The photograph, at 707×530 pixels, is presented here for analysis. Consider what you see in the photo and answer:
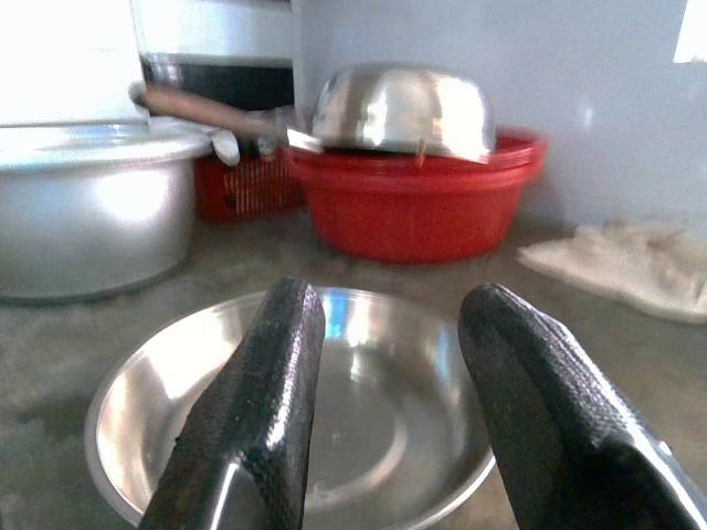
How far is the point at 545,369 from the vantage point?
2.64 inches

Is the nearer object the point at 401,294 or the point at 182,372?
the point at 182,372

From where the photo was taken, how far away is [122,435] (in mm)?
190

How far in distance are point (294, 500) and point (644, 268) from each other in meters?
0.438

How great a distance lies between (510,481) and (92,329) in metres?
0.323

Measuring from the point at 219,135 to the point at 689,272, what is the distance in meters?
0.460

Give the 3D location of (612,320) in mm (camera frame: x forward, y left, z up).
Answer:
(331, -194, -45)

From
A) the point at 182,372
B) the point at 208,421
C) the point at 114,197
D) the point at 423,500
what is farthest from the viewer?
the point at 114,197

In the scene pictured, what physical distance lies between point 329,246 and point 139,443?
303mm

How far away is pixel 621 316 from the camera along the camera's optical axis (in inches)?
13.23

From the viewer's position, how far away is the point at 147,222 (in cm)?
36.4

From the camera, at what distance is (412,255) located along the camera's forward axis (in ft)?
1.373

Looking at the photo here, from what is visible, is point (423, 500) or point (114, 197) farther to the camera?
point (114, 197)

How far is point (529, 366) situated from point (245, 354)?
44 millimetres

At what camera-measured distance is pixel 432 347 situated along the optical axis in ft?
0.835

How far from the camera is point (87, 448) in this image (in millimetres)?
168

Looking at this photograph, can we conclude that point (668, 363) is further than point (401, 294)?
No

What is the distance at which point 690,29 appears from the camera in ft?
1.391

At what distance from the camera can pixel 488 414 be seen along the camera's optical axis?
0.275ft

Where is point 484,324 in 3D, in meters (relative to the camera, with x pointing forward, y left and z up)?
(0.087, -0.026, -0.013)

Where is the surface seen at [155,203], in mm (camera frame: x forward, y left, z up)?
(363, 161, 46)

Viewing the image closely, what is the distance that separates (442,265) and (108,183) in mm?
291

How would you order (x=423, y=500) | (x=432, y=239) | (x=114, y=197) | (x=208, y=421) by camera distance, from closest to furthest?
1. (x=208, y=421)
2. (x=423, y=500)
3. (x=114, y=197)
4. (x=432, y=239)
